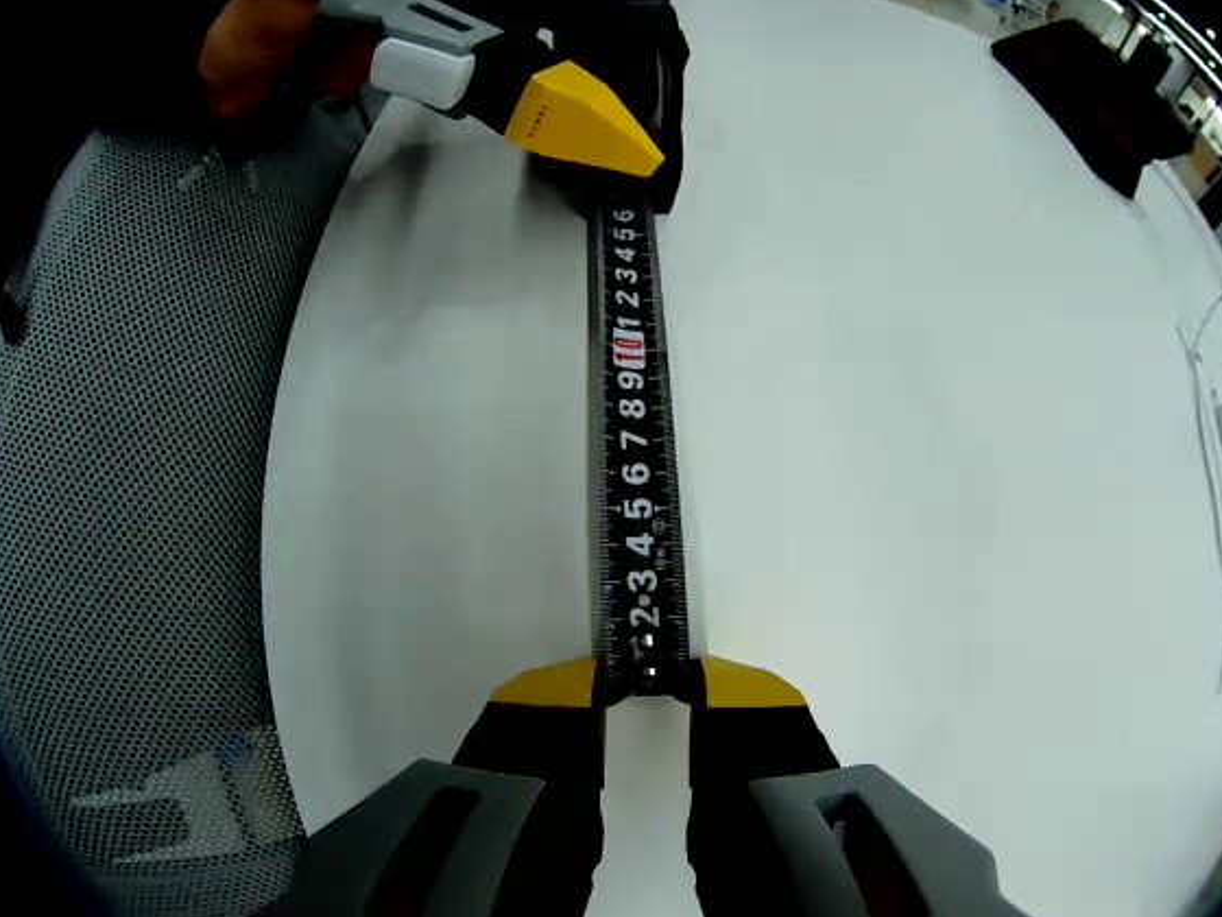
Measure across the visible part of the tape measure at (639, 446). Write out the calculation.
Physical span: about 2.1 cm
Endpoints: (599, 449), (673, 445)
Span in the image = sqrt((673 - 599)^2 + (449 - 445)^2) = 74 px
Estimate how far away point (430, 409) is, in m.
0.152
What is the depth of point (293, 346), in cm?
16.4
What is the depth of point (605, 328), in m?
0.139
